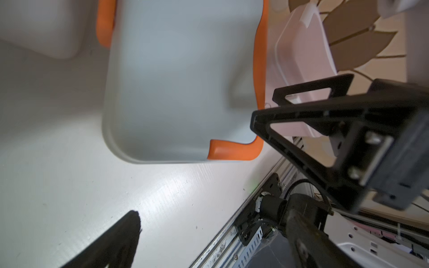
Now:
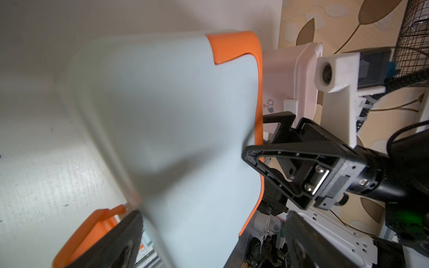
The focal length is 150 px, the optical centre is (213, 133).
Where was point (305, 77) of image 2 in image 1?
[295, 64]
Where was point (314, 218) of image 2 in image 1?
[372, 251]
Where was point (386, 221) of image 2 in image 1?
moved
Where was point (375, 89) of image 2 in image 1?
moved
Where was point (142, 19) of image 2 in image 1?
[58, 113]
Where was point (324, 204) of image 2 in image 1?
moved
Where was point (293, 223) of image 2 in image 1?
on the gripper
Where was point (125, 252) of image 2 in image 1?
on the gripper
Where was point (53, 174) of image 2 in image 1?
out of view
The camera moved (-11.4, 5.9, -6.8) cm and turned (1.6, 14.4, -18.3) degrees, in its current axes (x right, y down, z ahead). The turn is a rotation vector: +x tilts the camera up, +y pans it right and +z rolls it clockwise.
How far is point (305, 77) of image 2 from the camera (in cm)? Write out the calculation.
Match in image 1: (295, 64)
Lens distortion: small, but non-square pixels can throw off triangulation
Depth by eye ≈ 33.0 cm
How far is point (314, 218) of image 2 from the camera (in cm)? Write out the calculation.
Match in image 1: (372, 251)
Lens distortion: small, but non-square pixels can throw off triangulation
Depth by eye ≈ 35.0 cm
